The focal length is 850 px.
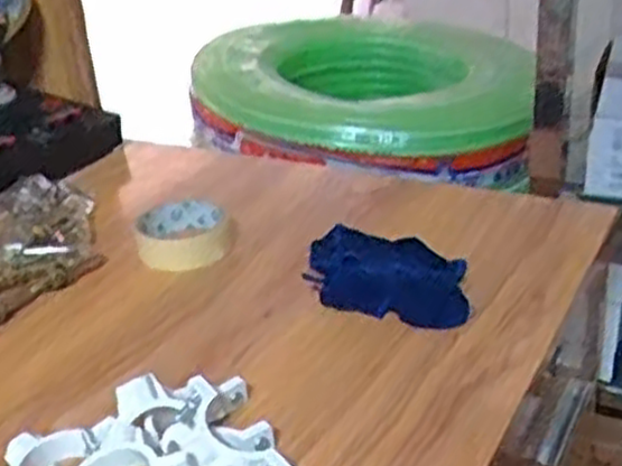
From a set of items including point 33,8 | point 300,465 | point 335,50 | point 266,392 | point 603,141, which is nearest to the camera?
point 300,465

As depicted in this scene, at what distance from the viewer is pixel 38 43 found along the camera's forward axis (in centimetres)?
105.5

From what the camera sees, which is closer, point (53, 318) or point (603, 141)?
point (53, 318)

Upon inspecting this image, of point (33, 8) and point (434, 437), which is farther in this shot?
point (33, 8)

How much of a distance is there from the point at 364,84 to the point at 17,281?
2.702 feet

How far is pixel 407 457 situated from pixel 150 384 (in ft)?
0.533

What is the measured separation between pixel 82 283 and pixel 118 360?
11.1cm

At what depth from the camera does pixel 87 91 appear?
3.463 ft

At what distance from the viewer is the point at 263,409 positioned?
560mm

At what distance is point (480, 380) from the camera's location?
573 mm

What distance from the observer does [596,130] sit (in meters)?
0.824

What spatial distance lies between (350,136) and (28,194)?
1.277 ft

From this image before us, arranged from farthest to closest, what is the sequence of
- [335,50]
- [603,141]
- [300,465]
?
[335,50], [603,141], [300,465]

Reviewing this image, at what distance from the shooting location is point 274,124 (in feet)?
3.512

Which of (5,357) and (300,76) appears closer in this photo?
(5,357)

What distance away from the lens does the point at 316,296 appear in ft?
2.211

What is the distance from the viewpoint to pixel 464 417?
1.783 feet

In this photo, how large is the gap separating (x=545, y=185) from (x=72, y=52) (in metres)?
0.582

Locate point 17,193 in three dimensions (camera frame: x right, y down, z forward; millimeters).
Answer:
(-283, -38, 826)

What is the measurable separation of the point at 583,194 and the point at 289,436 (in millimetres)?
451

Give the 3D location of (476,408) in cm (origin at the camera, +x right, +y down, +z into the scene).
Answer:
(10.7, 11.3, 55.2)

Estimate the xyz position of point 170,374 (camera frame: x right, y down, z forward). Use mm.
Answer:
(-100, 101, 610)

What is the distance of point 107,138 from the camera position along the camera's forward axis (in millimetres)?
979
